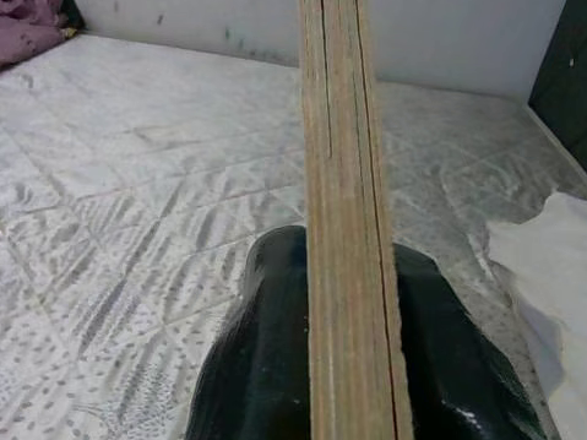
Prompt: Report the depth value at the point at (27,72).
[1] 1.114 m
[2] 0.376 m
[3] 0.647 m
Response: 1

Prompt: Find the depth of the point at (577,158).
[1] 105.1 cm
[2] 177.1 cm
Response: 1

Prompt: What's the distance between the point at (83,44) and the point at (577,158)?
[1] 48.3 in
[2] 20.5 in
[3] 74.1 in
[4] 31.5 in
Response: 1

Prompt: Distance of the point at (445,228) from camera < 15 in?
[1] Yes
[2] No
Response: 2

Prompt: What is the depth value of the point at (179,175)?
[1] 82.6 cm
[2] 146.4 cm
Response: 1

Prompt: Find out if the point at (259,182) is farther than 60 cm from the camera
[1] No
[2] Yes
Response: 2

